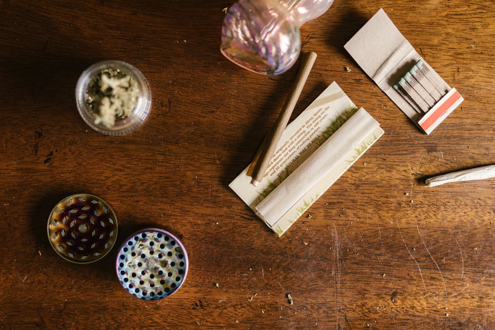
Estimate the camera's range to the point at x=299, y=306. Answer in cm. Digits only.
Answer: 32.6
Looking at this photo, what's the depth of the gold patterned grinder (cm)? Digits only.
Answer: 31.3
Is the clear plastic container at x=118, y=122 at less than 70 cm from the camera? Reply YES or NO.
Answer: YES.
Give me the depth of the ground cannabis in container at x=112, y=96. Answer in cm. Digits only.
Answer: 28.1
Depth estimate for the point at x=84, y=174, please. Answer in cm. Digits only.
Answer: 31.5
